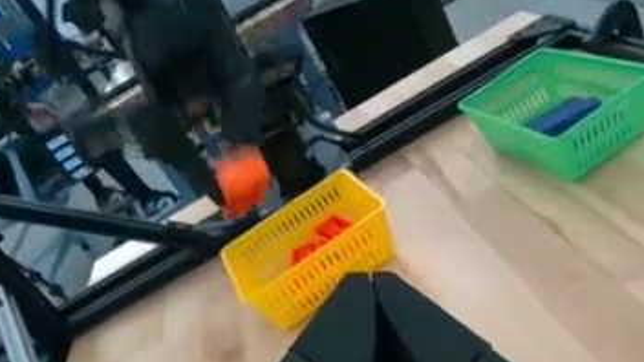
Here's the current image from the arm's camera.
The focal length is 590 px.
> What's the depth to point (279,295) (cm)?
51.3
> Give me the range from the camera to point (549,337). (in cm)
39.4
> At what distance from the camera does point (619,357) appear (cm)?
35.8
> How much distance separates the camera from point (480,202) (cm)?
55.6
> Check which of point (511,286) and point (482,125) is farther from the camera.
point (482,125)
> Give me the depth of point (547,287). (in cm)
43.1
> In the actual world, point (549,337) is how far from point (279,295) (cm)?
22.4
